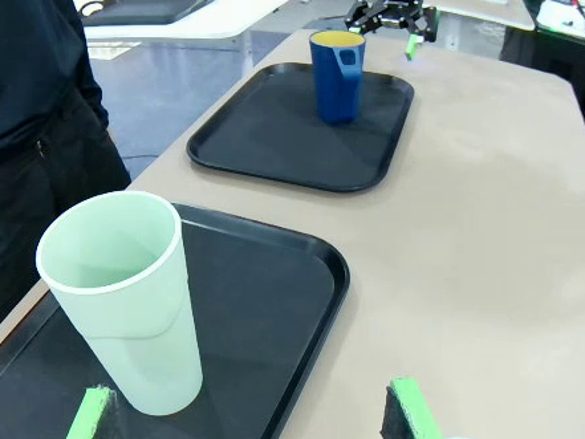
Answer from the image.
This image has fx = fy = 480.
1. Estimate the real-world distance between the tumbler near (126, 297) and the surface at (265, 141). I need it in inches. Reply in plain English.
Roughly 17.1 inches in a straight line.
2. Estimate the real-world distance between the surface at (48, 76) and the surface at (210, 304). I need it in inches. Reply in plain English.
That's roughly 13.5 inches.
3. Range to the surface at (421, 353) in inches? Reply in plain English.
Close to 15.3 inches.
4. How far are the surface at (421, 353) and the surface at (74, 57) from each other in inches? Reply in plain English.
I'd say 21.3 inches.
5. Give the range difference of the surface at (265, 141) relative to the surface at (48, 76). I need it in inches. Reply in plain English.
5.3 inches, approximately.
